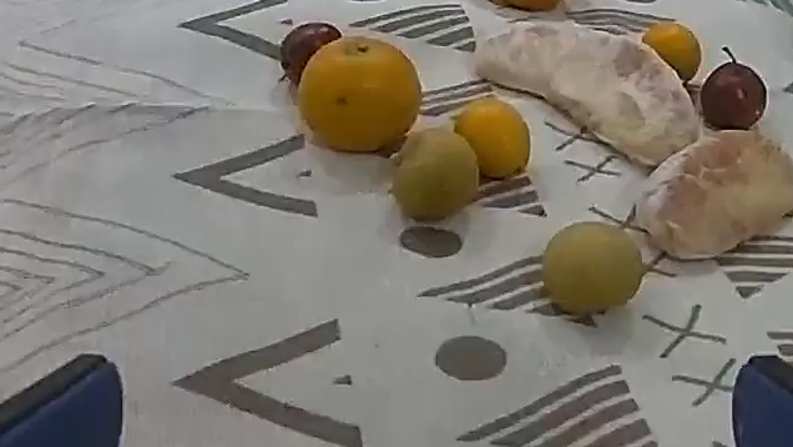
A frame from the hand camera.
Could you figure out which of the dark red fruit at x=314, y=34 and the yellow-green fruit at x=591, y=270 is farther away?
Of the dark red fruit at x=314, y=34 and the yellow-green fruit at x=591, y=270, the one with the larger depth is the dark red fruit.

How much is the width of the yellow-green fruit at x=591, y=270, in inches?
The span of the yellow-green fruit at x=591, y=270 from edge to edge is 1.1 in.

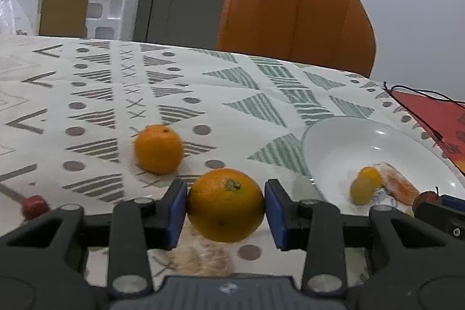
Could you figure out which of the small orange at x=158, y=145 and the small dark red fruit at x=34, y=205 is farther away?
Of the small orange at x=158, y=145 and the small dark red fruit at x=34, y=205, the one with the larger depth is the small orange.

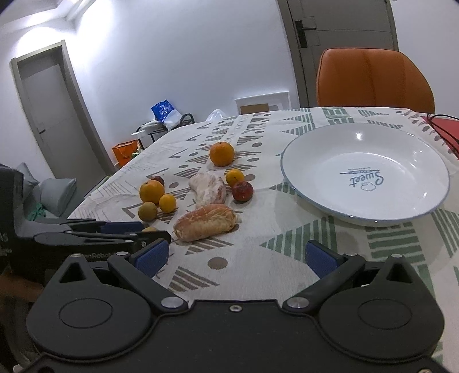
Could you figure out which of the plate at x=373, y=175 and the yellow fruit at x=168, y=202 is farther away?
Of the plate at x=373, y=175 and the yellow fruit at x=168, y=202, the one with the larger depth is the yellow fruit.

